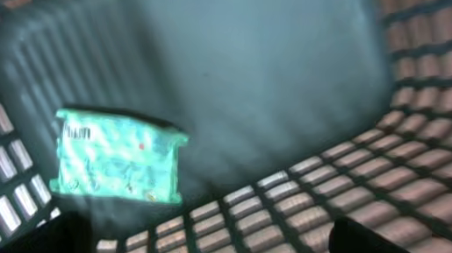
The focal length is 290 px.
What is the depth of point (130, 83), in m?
0.27
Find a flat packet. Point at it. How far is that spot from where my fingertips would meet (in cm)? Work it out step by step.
Where the fingertips would meet: pixel (205, 228), depth ≈ 9.5 cm
Flat packet: pixel (120, 157), depth ≈ 25.8 cm
Ahead = object depth - fingertip depth = 25.8 - 9.5 = 16.3 cm
Right of the fingertips ≈ -7.8 cm
Down from the fingertips ≈ -0.7 cm
Distance = √(ahead² + right² + down²) = √(16.3² + (-7.8)² + (-0.7)²) = 18.1 cm
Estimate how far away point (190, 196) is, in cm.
29.4
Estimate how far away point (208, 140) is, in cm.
29.0
